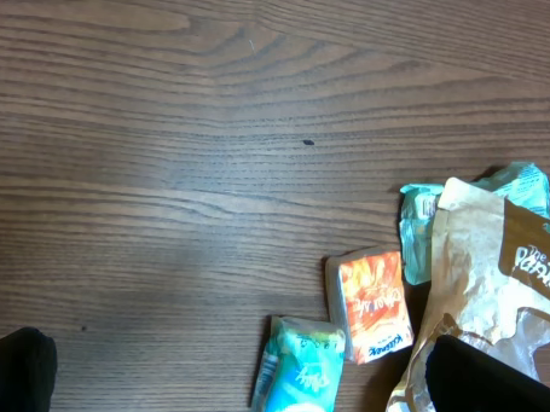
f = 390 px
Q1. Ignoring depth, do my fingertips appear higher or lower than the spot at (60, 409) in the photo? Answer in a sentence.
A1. The fingertips are higher in the photo.

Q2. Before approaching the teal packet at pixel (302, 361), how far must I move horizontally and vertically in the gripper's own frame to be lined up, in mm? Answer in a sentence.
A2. The in-plane displacement from the gripper axis to the teal packet at pixel (302, 361) amounts to 43 mm to the right and 129 mm down.

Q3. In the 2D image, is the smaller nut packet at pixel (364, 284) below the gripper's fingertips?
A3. No.

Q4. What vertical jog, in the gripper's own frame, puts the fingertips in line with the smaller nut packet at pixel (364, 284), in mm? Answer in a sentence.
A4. The up/down move of the end effector in its own frame that lines it up with the smaller nut packet at pixel (364, 284) is 95 mm down.

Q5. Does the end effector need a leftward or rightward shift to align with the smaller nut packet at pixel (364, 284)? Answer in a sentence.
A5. Relative to the end effector, the smaller nut packet at pixel (364, 284) falls on the right.

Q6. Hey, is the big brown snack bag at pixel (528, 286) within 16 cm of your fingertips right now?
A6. No.

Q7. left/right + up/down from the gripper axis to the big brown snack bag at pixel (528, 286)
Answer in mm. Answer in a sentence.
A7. In the tool frame, pointing the fingers straight at the big brown snack bag at pixel (528, 286) calls for a shift of 192 mm to the right and 84 mm down.

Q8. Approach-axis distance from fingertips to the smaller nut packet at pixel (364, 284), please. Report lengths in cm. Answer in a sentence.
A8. The smaller nut packet at pixel (364, 284) lies ahead of the gripper tips, along the gripper axis, by 15.7 cm.

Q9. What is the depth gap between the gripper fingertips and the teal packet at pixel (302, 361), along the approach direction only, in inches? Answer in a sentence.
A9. Moving straight along its axis, the tool tip reaches the level of the teal packet at pixel (302, 361) after 4.7 in.

